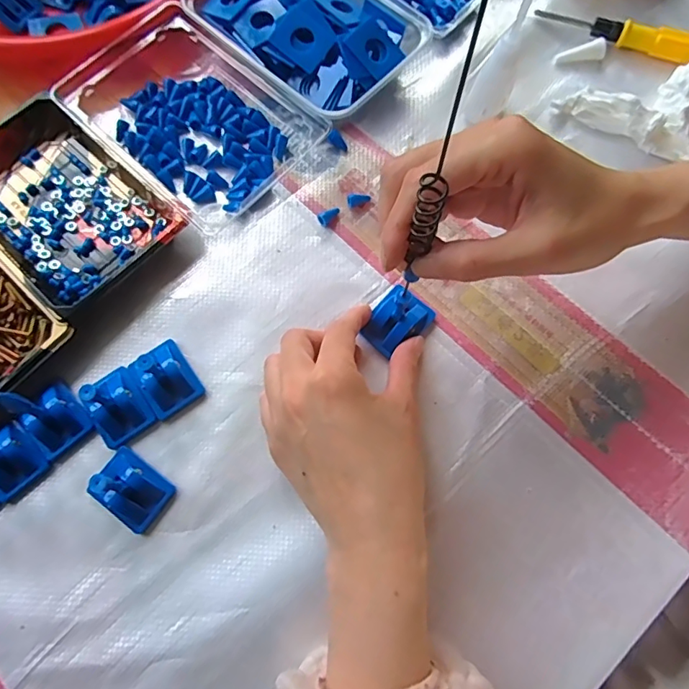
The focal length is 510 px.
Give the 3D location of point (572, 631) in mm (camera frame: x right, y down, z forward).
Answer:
(126, 160, 289)

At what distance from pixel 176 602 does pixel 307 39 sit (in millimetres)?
388

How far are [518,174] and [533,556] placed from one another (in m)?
0.211

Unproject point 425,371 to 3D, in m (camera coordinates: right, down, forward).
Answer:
(0.052, 0.017, 0.334)

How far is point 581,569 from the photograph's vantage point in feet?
0.970

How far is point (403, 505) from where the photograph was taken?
257 mm

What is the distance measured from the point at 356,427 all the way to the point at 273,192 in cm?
20.0

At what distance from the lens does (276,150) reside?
0.379 meters

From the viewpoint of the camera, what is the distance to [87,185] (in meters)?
0.371

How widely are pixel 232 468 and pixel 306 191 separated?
201 mm

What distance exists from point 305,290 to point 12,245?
0.689ft

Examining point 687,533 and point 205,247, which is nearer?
point 687,533

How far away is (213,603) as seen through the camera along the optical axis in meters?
0.289

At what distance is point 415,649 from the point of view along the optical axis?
0.780ft

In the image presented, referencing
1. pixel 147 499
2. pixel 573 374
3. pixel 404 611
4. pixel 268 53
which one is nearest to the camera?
pixel 404 611

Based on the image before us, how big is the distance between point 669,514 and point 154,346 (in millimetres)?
333

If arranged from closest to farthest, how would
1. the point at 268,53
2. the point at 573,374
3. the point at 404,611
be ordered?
1. the point at 404,611
2. the point at 573,374
3. the point at 268,53

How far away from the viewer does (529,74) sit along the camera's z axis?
15.73 inches

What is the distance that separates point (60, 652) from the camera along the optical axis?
281 mm

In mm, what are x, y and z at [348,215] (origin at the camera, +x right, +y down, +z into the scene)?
(3, -92, 364)

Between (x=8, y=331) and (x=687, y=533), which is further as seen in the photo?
(x=8, y=331)

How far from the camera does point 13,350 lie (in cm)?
33.4

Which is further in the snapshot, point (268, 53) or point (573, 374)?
point (268, 53)
